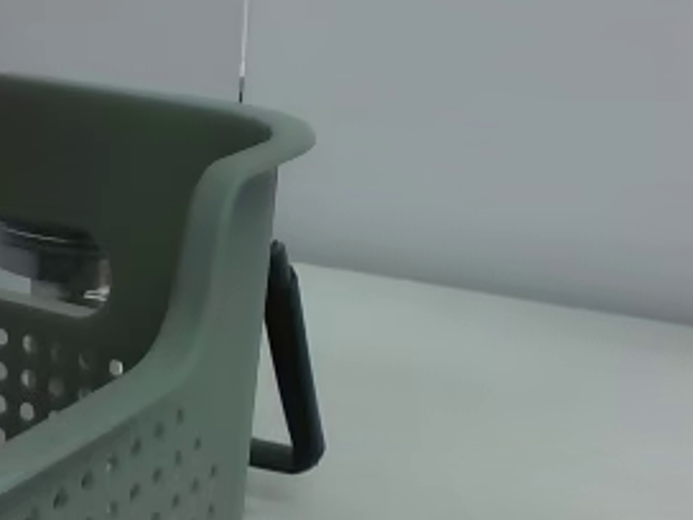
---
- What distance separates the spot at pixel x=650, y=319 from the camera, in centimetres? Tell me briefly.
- Depth: 92.3 centimetres.
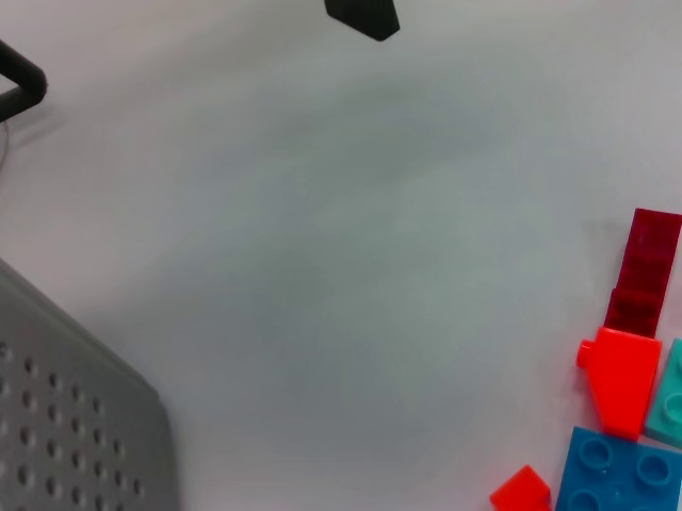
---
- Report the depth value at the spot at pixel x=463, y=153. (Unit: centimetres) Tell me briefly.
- Somewhere near 28.0 centimetres.
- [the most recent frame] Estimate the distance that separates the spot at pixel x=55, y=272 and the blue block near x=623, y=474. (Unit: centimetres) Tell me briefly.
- Around 26.2 centimetres, point to point.
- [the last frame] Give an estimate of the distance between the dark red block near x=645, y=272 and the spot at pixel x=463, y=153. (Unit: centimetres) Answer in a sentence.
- I get 9.2 centimetres.
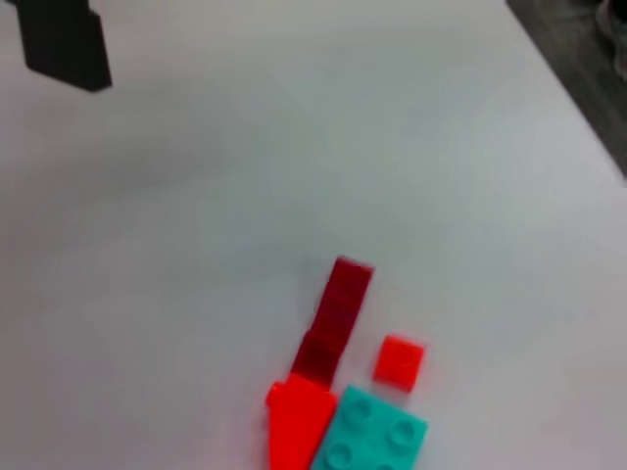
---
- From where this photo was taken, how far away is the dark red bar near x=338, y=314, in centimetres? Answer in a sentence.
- The depth is 22.4 centimetres.
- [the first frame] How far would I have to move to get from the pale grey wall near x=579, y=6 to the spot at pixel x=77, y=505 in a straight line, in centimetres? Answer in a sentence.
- It's about 66.8 centimetres.
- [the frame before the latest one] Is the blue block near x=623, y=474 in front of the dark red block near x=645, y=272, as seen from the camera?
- yep
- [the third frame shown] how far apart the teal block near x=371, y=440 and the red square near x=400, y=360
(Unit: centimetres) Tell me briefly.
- Around 3.1 centimetres, point to point.
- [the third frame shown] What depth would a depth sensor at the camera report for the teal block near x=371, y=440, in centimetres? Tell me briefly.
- 20.2 centimetres or so.
